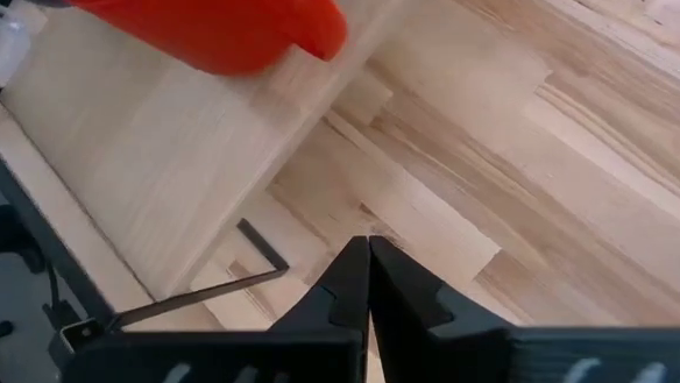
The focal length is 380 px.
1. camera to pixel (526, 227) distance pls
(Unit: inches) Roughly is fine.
11 inches
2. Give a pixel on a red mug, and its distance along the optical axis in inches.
(199, 19), 5 inches
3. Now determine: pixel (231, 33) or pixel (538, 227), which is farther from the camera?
pixel (538, 227)
